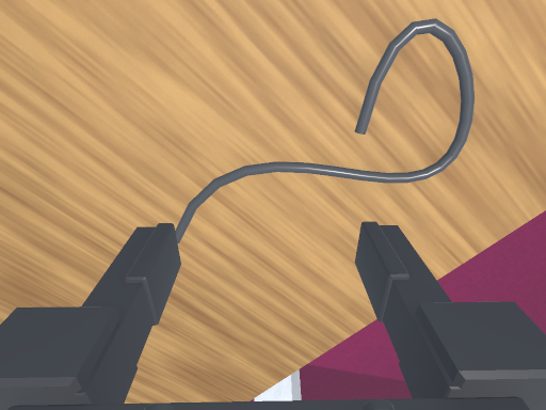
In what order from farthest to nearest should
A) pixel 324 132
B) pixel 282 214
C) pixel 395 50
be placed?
pixel 282 214 → pixel 324 132 → pixel 395 50

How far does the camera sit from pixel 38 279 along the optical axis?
23.7cm

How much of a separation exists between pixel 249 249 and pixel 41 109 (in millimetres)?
156

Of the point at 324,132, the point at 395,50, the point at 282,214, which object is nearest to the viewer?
the point at 395,50

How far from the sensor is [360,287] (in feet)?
0.78

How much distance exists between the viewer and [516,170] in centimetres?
19.0

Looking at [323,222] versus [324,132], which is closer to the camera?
[324,132]

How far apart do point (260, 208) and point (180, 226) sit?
57mm

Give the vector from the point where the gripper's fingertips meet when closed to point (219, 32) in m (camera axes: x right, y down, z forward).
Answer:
(-0.027, -0.104, 0.054)

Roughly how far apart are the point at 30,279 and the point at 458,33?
337 mm

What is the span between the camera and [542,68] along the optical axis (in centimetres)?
16.3

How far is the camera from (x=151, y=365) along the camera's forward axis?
28.6 cm

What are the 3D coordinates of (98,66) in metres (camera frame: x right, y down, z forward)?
(-0.097, -0.077, 0.165)

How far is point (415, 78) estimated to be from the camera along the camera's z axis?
0.545ft

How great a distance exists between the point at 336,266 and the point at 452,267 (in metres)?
0.09

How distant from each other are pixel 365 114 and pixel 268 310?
0.17 m

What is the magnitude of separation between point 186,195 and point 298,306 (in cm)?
13.0

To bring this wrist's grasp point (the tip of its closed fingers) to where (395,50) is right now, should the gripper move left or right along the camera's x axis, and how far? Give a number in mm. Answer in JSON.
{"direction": "right", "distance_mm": 65}

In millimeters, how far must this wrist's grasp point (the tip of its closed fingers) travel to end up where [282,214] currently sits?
104

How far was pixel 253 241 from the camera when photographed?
21.8 cm

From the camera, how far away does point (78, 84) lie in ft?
0.56

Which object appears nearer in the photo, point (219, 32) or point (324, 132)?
point (219, 32)

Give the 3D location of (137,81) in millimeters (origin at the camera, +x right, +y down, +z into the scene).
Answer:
(-77, -70, 169)

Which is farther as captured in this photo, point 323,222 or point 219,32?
point 323,222

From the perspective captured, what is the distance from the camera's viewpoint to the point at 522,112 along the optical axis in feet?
0.57

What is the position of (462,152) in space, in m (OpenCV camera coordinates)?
(0.118, -0.033, 0.185)
